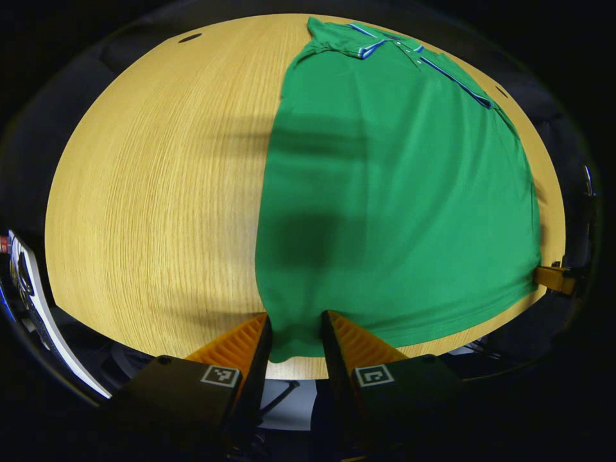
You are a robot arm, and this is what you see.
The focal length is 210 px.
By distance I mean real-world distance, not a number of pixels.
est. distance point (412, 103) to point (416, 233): 15.5 cm
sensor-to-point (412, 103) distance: 15.3 cm
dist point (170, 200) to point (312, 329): 15.5 cm
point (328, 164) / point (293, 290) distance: 10.5 cm
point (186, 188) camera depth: 13.3 cm
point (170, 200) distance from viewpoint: 13.2 cm
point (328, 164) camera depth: 14.2 cm
